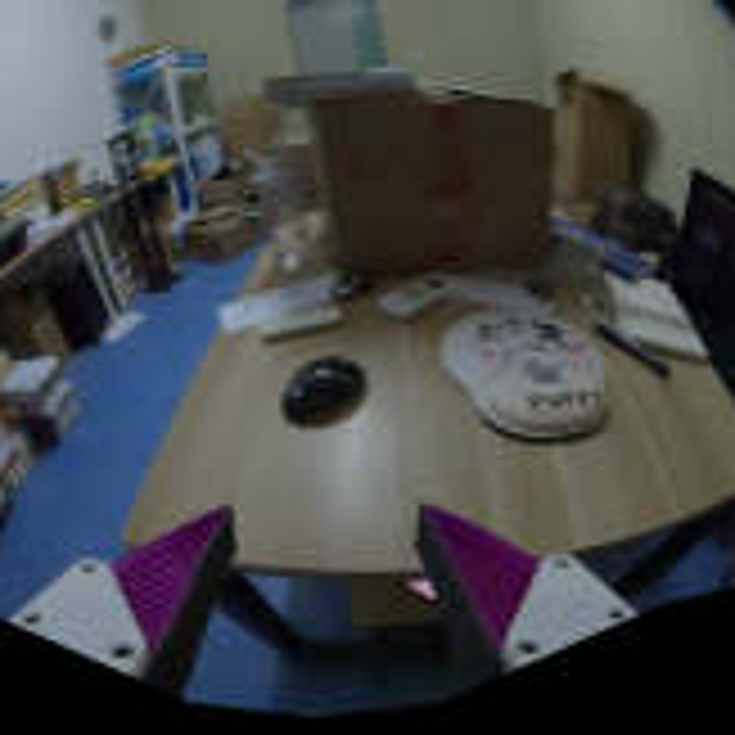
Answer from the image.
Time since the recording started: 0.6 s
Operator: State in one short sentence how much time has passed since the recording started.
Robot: 0.6 s have passed since the recording started.
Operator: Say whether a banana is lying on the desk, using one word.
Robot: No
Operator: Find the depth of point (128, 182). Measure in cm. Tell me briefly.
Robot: Point (128, 182) sits about 214.2 cm away.
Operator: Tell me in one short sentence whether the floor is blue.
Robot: Yes, the floor is blue.
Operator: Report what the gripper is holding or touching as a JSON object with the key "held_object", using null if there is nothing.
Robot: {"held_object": null}
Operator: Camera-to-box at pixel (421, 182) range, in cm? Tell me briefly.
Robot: Maybe 58.1 cm.
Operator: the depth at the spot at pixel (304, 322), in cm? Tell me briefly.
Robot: That's 56.7 cm.
